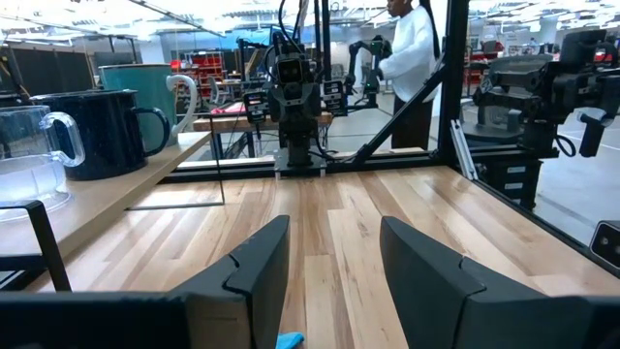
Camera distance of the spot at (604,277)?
14.2 in
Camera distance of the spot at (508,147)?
32.0 in
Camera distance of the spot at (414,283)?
3.2 in
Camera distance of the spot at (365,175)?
29.3 in
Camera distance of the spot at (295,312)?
13.4 in
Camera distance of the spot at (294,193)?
26.3 in
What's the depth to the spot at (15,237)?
8.9 in
